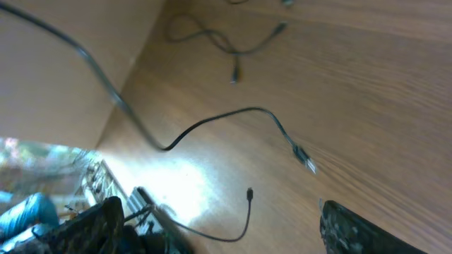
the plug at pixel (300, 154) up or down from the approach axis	down
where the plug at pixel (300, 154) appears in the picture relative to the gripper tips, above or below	above
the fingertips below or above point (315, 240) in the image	above
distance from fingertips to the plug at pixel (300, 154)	37.5 centimetres
